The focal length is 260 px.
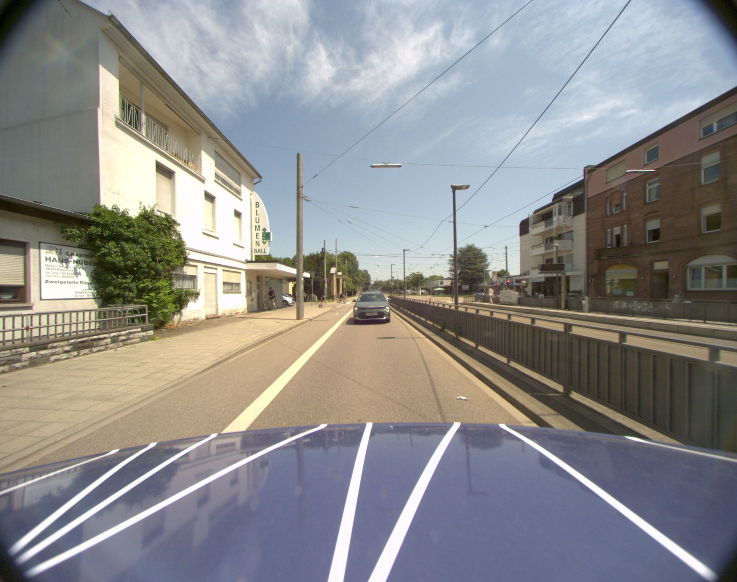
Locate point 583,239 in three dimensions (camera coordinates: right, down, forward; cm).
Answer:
(2350, -596, 2848)

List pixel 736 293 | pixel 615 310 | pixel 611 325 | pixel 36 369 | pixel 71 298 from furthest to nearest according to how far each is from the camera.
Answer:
pixel 736 293 > pixel 615 310 > pixel 611 325 > pixel 71 298 > pixel 36 369

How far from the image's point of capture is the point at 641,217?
22.4m

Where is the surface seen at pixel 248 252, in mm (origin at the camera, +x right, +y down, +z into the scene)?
(-8438, -2905, 18040)

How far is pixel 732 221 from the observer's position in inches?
658

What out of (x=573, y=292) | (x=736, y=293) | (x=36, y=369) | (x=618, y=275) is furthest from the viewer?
(x=573, y=292)

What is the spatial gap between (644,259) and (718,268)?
4713 millimetres

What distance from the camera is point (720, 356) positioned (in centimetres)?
699

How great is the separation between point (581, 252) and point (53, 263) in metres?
38.9

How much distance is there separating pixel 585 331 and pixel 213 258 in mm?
18304

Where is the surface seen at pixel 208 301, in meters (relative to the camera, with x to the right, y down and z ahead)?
(-8.49, 0.37, 13.58)

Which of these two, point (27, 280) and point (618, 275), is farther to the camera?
point (618, 275)

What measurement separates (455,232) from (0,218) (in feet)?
36.9

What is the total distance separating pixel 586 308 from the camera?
51.7 ft

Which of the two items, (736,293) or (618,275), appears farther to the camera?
(618,275)

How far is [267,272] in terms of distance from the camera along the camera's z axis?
20.4 metres

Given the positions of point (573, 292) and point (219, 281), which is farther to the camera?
point (573, 292)

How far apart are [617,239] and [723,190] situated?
10.9 metres

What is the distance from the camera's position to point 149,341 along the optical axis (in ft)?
25.1

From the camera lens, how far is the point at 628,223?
2353cm

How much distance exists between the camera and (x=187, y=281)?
1221cm

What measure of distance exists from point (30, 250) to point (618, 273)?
35.8 metres

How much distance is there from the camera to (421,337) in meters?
9.11
